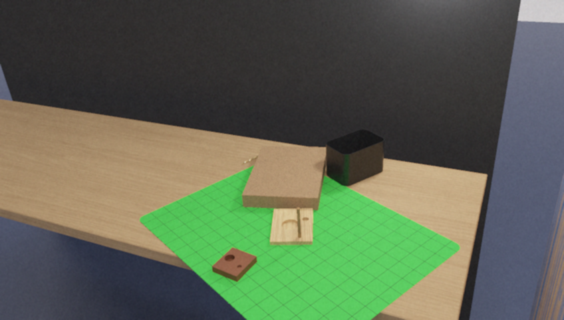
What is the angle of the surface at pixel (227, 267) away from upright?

90 degrees

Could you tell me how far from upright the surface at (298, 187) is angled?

90 degrees

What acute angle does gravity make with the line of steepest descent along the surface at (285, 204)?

0 degrees

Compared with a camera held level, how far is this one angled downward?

29 degrees

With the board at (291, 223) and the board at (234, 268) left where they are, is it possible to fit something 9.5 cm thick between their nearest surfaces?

nope

